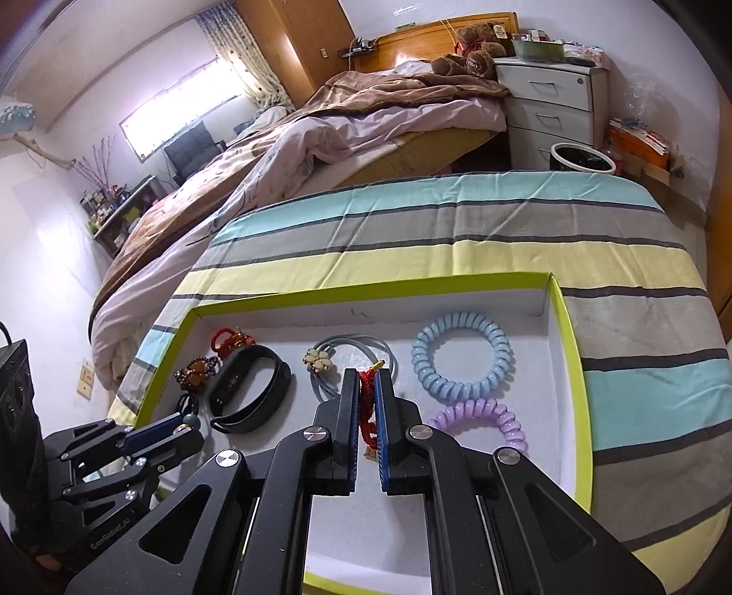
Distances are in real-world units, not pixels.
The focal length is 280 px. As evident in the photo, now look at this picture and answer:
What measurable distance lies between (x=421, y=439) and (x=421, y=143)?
0.914 m

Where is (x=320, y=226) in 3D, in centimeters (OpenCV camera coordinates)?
(-4.5, -8.5, 28.8)

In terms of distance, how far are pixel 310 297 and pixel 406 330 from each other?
64 millimetres

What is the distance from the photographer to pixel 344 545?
100mm

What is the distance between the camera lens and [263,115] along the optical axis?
6.746ft

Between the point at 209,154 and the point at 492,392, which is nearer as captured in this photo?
the point at 492,392

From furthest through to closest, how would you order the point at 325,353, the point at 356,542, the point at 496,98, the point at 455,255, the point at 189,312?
the point at 496,98, the point at 189,312, the point at 455,255, the point at 325,353, the point at 356,542

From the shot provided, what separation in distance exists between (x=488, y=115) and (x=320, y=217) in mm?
912

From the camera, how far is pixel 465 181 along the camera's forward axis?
0.249 metres

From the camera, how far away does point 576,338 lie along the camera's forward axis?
12.6 cm

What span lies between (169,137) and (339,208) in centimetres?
285.2

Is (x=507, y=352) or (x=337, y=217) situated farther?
(x=337, y=217)

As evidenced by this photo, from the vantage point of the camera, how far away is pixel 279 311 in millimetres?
195

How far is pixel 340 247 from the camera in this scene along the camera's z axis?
251mm

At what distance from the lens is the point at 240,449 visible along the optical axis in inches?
5.98

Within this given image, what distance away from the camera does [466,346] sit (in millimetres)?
148

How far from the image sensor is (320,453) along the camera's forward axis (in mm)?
74

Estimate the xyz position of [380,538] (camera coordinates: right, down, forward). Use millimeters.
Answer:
(8, 108, 99)

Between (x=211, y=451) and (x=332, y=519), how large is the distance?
0.100 meters

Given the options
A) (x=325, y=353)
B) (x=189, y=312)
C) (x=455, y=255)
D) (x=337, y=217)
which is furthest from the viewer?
(x=337, y=217)

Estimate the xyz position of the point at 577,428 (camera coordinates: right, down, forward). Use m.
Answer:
(0.085, 0.048, 0.080)

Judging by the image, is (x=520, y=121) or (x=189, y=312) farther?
(x=520, y=121)

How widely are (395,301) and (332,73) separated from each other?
7.920 feet
